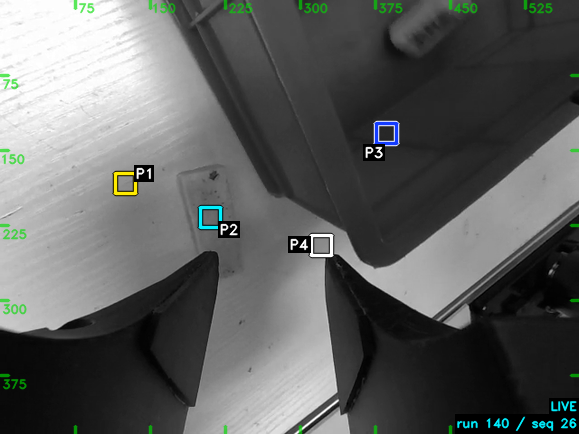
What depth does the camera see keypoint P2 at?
about 163 mm
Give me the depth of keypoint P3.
about 173 mm
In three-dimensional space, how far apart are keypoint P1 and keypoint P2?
about 39 mm
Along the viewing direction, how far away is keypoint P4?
about 210 mm
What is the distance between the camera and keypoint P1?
about 153 mm
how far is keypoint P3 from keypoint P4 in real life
about 73 mm
